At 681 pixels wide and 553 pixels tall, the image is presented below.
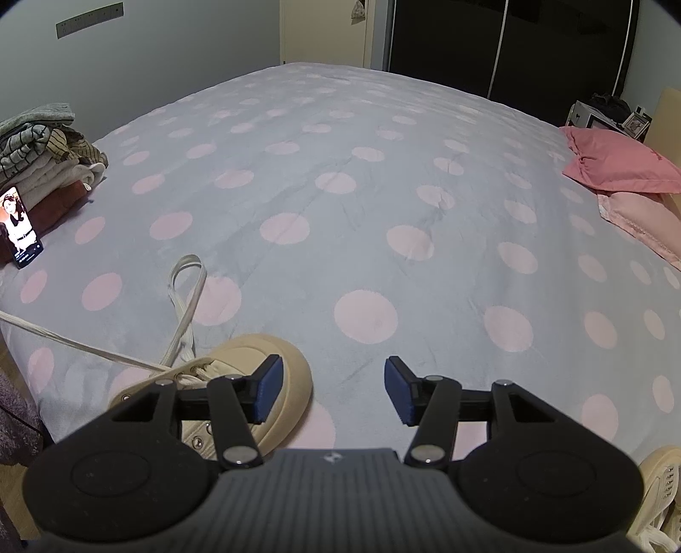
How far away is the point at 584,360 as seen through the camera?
1.050 ft

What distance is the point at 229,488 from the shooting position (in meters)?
0.044

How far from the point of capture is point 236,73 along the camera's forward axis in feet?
6.232

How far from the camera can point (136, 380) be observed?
0.288 metres

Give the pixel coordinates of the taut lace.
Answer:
(85,347)

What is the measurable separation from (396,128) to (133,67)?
1627 mm

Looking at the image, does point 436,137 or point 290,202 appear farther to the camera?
point 436,137

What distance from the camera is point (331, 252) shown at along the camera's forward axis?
0.426 m

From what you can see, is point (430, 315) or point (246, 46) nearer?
point (430, 315)

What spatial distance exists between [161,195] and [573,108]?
2.211 m

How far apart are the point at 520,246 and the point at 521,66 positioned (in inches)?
79.05

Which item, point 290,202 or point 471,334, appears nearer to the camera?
point 471,334

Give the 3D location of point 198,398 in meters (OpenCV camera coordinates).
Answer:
(-0.041, 0.033, 0.085)

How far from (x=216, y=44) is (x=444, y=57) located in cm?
160.9

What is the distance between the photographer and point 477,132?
80.7 cm

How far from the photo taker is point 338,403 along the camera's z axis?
29.2 cm

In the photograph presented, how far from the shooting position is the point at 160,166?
22.79 inches

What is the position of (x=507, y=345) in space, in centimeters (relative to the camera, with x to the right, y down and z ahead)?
(20.6, 7.0, 33.8)

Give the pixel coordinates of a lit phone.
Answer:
[18, 225]
